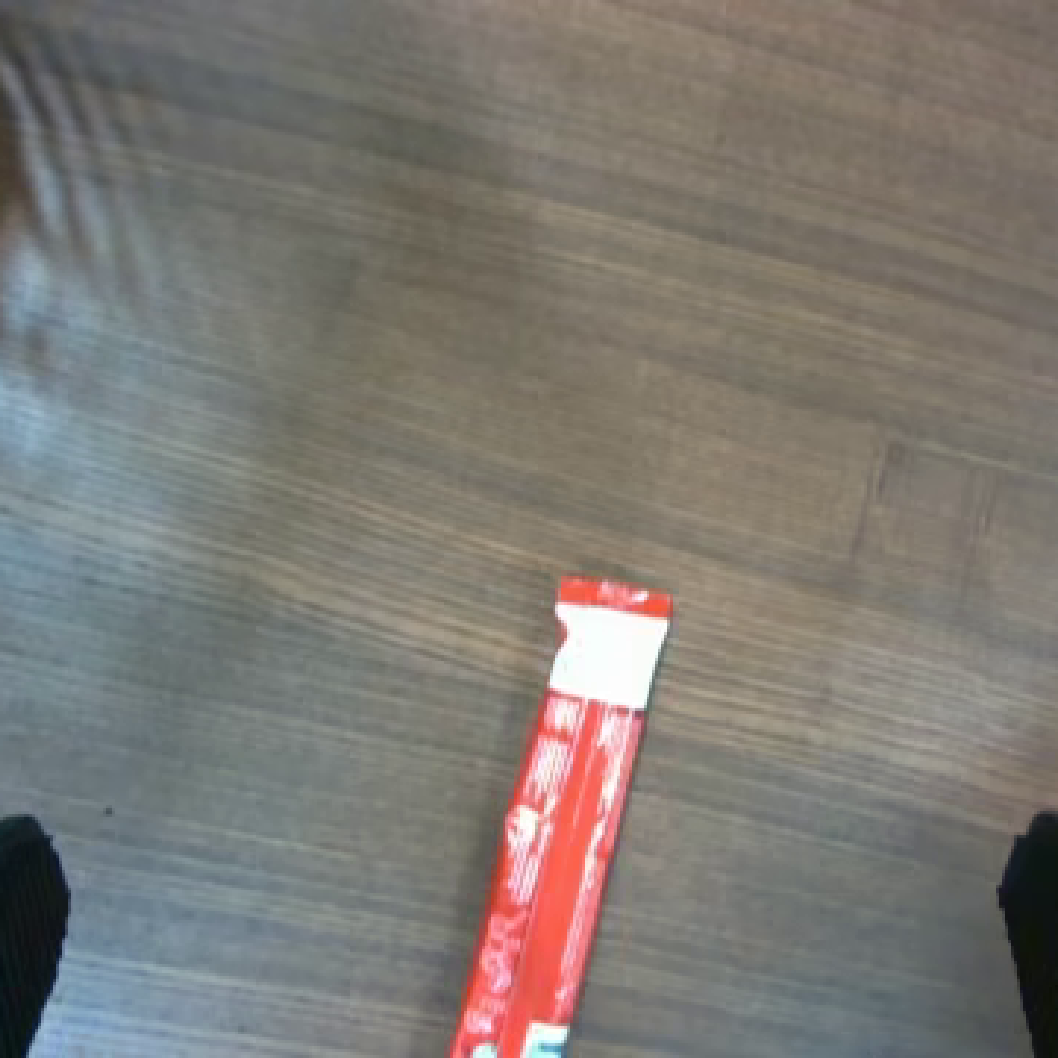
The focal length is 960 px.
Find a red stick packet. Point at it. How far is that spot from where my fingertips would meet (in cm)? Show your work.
Where the fingertips would meet: at (530, 869), depth ≈ 9.5 cm
Red stick packet: at (612, 615), depth ≈ 25.9 cm
Ahead = object depth − fingertip depth = 25.9 − 9.5 = 16.4 cm
Right of the fingertips ≈ 2.1 cm
Down from the fingertips ≈ -1.1 cm
Total distance = √(ahead² + right² + down²) = √(16.4² + 2.1² + (-1.1)²) = 16.6 cm
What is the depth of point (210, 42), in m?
0.272
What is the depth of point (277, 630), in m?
0.255
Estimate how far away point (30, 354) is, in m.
0.254
